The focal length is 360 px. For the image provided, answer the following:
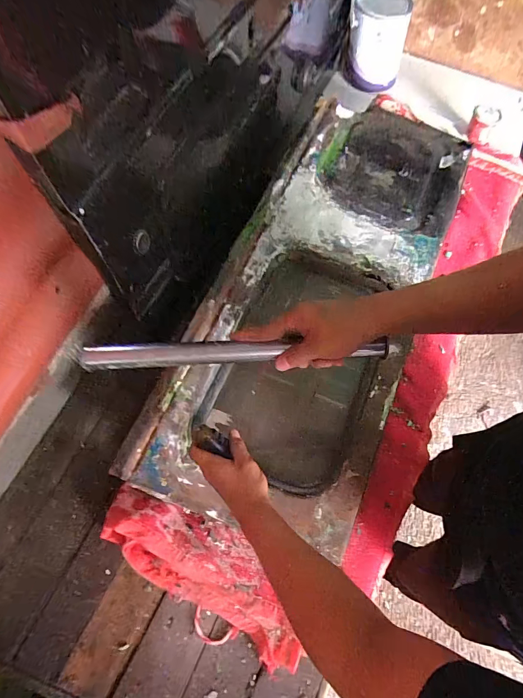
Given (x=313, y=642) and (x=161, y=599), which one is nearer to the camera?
(x=313, y=642)

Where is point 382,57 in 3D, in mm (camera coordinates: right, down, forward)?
(343, -740, 1123)

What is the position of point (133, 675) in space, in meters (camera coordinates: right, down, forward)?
(-0.197, 0.501, 0.475)

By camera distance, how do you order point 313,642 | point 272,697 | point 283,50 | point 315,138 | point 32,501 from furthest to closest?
point 283,50, point 315,138, point 32,501, point 272,697, point 313,642

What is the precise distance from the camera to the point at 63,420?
0.690m

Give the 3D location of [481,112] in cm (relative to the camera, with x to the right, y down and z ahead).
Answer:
(55.9, -56.0, 97.5)

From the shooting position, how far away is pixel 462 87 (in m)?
1.159

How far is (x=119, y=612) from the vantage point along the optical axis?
1.740ft

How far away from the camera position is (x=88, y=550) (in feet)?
1.919

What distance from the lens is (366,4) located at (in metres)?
1.059

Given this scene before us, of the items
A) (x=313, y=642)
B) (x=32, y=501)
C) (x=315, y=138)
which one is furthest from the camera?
(x=315, y=138)

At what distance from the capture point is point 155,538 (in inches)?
21.24

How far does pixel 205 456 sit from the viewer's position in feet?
1.526

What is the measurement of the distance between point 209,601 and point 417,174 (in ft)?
3.191

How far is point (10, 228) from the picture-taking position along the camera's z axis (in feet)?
1.719

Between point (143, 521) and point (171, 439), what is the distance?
137mm

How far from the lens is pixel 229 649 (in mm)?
483

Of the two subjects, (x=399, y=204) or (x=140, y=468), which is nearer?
(x=140, y=468)

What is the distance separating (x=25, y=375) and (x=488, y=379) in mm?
1528

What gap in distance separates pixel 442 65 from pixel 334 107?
1.556 ft

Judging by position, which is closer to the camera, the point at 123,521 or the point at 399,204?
the point at 123,521

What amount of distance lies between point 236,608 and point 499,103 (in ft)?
4.744

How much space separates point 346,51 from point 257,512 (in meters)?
1.192
